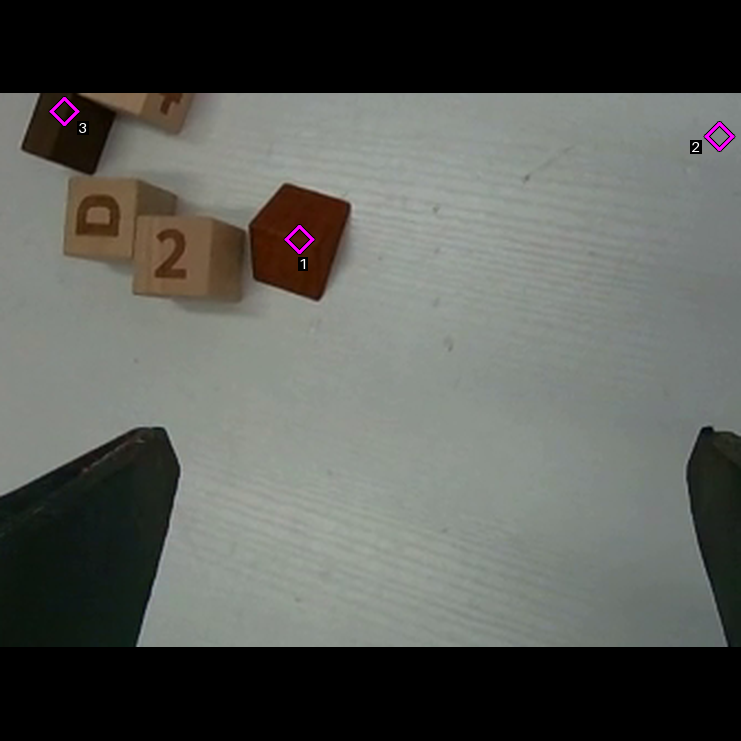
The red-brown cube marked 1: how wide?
Maybe 0.03 m.
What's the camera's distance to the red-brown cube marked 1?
Roughly 0.32 m.
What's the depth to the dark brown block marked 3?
I'd estimate 0.33 m.
